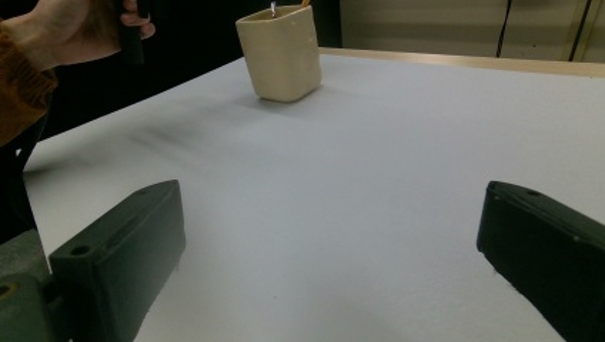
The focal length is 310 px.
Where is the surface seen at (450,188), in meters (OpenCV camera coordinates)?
(0.114, 0.014, 0.239)

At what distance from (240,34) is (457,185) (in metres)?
0.322

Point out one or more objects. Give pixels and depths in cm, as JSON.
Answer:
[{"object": "cup", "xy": [280, 52], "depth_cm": 38.4}]

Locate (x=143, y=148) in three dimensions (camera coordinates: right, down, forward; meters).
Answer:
(-0.206, -0.028, 0.401)

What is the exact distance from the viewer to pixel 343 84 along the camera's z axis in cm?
44.9

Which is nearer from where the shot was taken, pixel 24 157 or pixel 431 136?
pixel 431 136

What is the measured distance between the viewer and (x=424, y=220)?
21.9 cm

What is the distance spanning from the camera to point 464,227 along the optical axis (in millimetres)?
208

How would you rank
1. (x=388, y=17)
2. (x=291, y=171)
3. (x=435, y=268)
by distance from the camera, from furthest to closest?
(x=388, y=17) > (x=291, y=171) > (x=435, y=268)

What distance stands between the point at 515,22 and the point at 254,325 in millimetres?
1497

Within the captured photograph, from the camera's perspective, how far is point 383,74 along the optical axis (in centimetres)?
45.3

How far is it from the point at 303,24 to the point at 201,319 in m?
0.346

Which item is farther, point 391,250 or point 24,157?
point 24,157

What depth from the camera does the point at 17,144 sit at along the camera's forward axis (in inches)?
15.64

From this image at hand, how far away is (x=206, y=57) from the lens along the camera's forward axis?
36.98 inches

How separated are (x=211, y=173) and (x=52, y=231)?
0.156 metres

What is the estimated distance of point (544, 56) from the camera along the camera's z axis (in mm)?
1208

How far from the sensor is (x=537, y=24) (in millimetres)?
1168
